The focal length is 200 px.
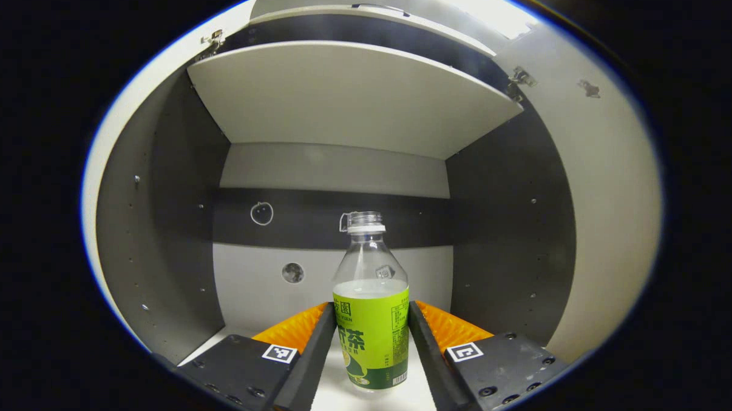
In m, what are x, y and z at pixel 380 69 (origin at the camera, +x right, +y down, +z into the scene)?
(0.016, -0.190, 0.182)

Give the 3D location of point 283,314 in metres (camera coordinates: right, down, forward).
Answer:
(-0.142, 0.208, 0.258)

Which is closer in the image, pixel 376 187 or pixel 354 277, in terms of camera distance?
pixel 354 277

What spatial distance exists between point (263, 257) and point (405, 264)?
0.246 meters

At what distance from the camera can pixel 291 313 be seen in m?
0.262

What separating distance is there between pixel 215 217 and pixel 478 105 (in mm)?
482

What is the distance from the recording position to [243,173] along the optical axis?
294 millimetres

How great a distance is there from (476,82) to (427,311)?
303 mm

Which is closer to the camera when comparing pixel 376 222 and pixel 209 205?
pixel 376 222

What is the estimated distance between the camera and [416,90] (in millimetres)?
217

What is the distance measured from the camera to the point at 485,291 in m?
0.270

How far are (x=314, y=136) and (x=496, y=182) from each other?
33.9cm

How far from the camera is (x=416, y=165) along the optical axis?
0.383 m

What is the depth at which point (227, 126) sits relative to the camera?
0.858 feet

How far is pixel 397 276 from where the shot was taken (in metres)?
0.124

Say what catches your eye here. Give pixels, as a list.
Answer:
- clear bottle (370, 330)

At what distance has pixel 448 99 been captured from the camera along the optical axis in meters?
0.229

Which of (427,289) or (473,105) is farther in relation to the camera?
(427,289)
